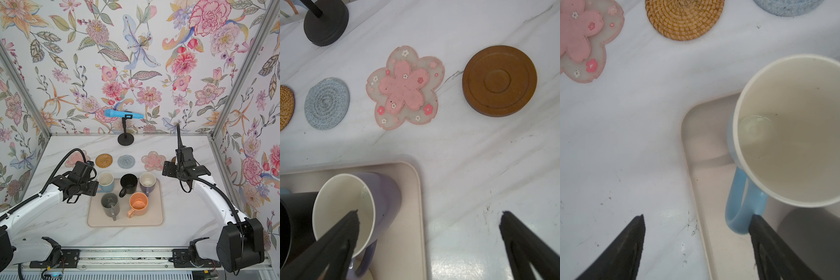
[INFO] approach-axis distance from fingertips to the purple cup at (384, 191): 3.6 in
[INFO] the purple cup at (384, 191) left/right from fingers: Left: 2.2 in
